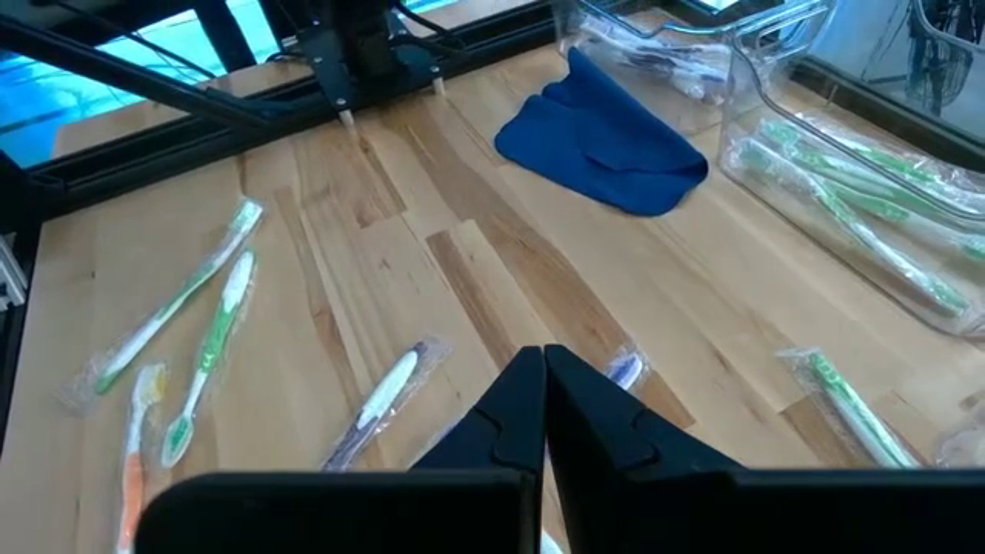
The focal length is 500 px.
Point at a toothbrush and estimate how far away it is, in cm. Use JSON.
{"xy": [179, 431], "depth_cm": 31.5}
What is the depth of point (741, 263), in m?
0.36
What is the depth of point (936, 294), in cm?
32.8
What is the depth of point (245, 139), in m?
0.51
